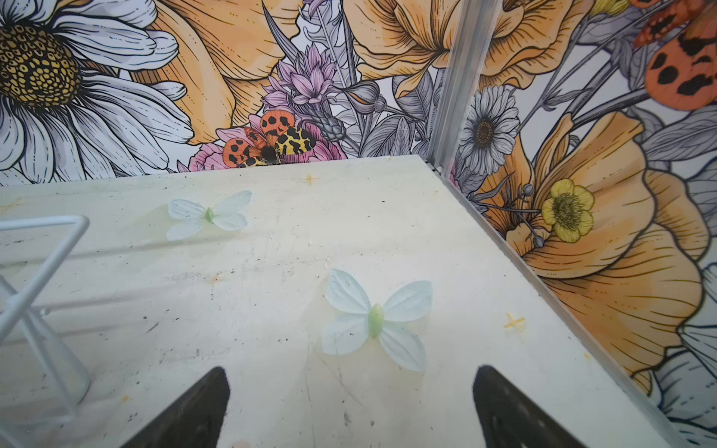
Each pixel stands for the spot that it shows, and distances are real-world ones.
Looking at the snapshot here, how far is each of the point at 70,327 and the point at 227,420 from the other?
0.163m

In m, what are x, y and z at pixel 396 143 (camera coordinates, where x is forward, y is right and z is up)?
(0.470, 0.084, 0.164)

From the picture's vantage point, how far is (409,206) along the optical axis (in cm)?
34.1

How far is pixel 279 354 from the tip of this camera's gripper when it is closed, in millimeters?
120

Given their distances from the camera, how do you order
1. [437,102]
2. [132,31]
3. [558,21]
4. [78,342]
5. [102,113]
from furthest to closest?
[437,102]
[102,113]
[132,31]
[558,21]
[78,342]

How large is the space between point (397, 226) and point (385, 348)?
0.149 metres

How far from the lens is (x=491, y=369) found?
0.087 m

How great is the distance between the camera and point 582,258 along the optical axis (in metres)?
0.269

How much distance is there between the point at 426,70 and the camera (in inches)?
15.76

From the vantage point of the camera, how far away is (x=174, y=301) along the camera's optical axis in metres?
0.227

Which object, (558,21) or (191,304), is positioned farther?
(558,21)

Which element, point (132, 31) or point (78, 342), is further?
point (132, 31)

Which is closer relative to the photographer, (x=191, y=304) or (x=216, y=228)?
(x=191, y=304)

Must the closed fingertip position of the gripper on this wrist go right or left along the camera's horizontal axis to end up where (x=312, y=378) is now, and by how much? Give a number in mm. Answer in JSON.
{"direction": "left", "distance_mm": 28}

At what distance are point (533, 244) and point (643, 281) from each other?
0.355 feet

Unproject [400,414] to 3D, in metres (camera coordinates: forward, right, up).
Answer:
(0.169, 0.033, -0.111)

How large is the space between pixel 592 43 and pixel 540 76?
0.053 m

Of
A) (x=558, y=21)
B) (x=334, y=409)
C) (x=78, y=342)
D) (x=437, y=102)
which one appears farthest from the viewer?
(x=437, y=102)

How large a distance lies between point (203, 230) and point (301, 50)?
0.263 meters

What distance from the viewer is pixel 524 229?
335 mm

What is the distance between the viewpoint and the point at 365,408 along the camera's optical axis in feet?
0.561

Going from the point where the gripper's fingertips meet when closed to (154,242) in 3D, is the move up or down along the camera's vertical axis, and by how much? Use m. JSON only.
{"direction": "up", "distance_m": 0.045}

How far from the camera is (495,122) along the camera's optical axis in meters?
0.362

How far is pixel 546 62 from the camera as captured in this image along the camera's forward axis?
0.929 ft

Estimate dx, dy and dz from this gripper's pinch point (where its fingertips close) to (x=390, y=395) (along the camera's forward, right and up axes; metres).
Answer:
(0.083, 0.029, -0.054)

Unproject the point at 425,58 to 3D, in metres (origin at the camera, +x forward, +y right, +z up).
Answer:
(0.390, 0.115, 0.260)

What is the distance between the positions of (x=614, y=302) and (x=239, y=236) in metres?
0.393
